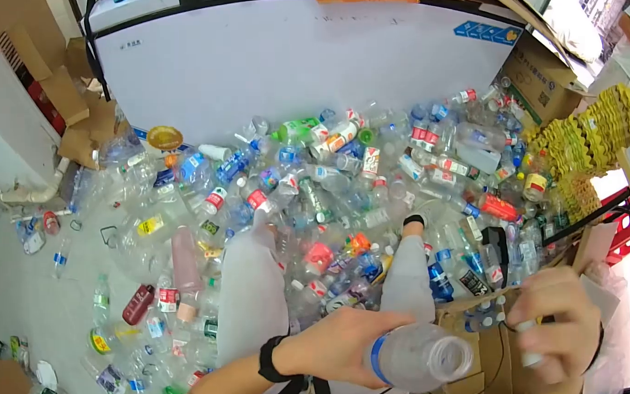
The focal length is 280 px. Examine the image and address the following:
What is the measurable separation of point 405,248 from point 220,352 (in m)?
0.696

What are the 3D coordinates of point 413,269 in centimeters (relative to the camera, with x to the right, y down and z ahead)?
(31.3, 23.2, 84.7)

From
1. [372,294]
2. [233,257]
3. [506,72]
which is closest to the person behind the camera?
[233,257]

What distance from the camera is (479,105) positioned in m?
1.272

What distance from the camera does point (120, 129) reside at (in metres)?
1.296

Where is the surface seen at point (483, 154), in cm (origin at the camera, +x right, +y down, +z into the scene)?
(80.6, -19.6, 118.0)

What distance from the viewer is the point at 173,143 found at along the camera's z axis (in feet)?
3.672

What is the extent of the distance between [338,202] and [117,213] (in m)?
0.984

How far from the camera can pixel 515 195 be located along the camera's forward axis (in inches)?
41.53

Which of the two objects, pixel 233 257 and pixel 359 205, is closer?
pixel 233 257

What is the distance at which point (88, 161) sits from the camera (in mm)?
1172

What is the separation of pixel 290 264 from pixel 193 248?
1.251 feet

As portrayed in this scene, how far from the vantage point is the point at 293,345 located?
30.6 cm

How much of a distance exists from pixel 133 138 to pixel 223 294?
1051 millimetres

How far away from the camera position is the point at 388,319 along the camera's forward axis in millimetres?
260

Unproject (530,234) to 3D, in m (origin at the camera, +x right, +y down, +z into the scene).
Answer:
(1.059, 0.197, 1.099)

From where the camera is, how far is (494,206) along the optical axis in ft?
3.668

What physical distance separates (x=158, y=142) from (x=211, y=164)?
28.5 cm

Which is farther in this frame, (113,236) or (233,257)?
(113,236)

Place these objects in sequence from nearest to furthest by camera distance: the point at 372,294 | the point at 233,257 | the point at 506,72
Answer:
the point at 233,257 < the point at 372,294 < the point at 506,72

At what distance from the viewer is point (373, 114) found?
49.05 inches

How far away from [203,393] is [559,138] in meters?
1.668
